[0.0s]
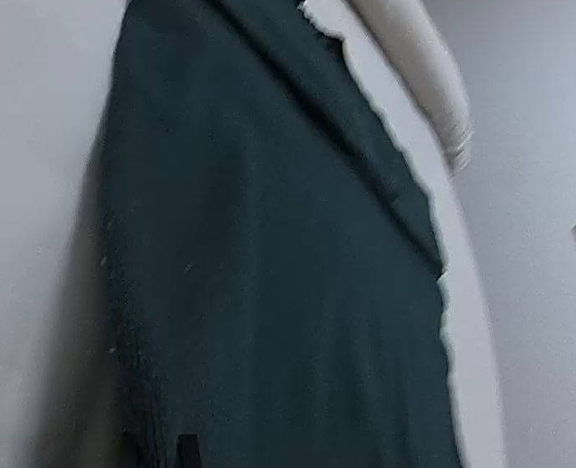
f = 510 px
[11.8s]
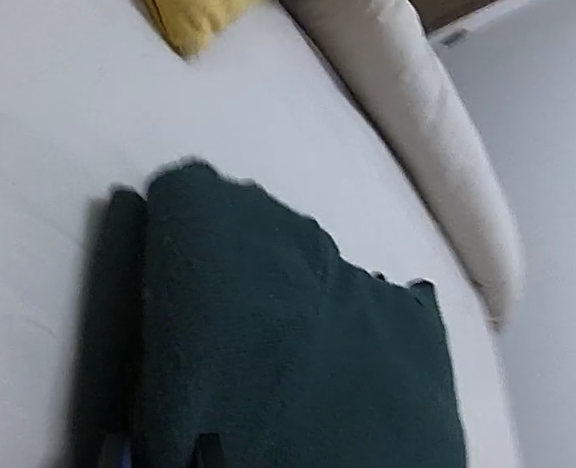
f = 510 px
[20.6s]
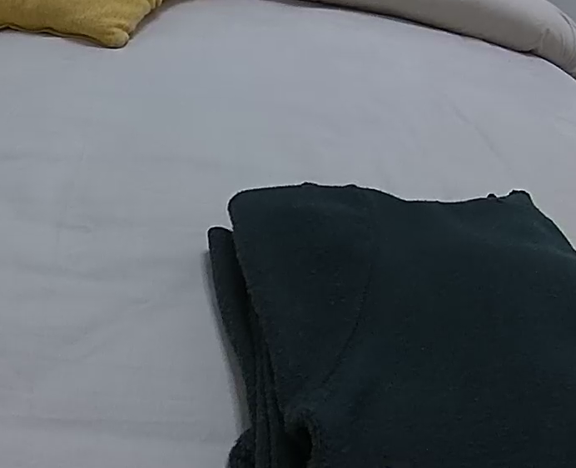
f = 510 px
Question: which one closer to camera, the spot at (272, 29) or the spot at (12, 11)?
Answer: spot at (12, 11)

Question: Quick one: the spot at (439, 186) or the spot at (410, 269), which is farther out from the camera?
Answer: spot at (439, 186)

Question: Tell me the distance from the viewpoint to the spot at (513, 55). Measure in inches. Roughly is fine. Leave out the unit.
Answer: 35

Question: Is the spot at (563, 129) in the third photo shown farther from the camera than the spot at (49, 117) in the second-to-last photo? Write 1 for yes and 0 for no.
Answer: 1

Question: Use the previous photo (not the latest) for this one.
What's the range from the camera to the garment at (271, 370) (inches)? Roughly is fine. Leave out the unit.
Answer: 6

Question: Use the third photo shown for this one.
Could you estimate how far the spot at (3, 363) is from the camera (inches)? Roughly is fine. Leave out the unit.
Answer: 8

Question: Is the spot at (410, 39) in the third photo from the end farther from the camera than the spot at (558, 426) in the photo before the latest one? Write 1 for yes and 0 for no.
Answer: 0

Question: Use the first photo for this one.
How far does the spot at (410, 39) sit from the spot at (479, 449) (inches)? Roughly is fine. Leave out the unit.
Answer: 31

